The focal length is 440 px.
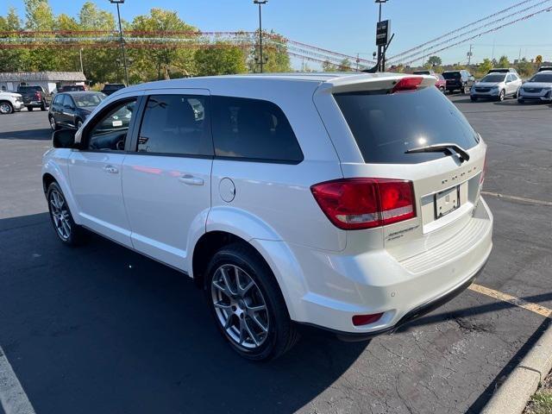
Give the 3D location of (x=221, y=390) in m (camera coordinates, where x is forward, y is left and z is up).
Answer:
(2.70, 0.34, -1.14)

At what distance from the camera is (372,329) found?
7.76 ft

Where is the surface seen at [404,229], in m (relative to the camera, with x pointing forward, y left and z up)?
(2.39, -0.71, -0.13)

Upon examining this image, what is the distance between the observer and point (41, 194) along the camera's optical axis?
773 centimetres

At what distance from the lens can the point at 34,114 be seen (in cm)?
3056

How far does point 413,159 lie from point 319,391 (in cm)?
150

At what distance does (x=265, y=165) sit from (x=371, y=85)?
79cm

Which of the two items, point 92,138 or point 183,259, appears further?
point 92,138

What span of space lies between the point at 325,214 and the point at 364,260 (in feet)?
1.04

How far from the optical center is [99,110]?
4.12 meters

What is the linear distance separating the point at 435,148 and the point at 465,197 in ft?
1.67

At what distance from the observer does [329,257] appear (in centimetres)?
231

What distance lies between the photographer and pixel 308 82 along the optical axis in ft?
8.29

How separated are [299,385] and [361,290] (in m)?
0.88

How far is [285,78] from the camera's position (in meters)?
2.70

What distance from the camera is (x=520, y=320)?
3.35m

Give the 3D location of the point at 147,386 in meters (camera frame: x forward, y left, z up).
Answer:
(2.73, 0.80, -1.13)

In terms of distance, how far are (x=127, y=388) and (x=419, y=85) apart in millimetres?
2709

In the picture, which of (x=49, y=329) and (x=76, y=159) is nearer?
(x=49, y=329)

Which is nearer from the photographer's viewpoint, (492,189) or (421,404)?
(421,404)

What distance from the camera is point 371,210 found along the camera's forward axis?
226cm

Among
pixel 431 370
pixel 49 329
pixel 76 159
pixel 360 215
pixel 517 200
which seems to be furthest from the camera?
pixel 517 200

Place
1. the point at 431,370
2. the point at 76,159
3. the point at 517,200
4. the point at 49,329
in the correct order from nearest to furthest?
the point at 431,370
the point at 49,329
the point at 76,159
the point at 517,200
